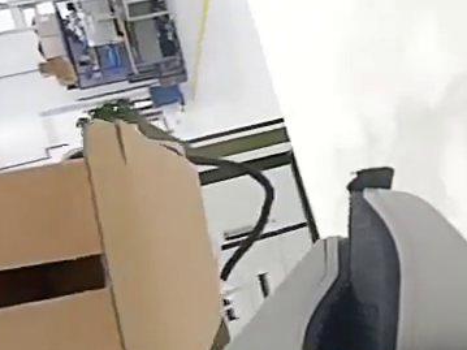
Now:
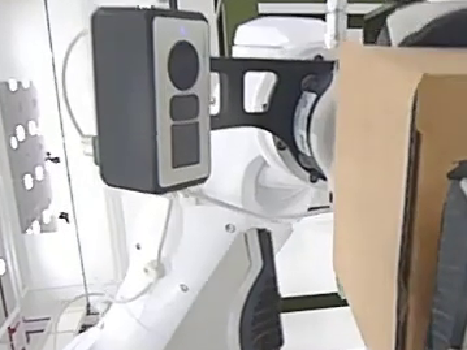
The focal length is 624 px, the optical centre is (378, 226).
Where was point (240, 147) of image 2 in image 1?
hidden
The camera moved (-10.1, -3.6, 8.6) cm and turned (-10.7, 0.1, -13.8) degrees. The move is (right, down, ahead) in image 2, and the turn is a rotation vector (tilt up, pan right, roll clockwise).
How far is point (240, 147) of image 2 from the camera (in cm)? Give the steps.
Same point in image 1: hidden, so can't triangulate
Depth by eye ≈ 37.2 cm
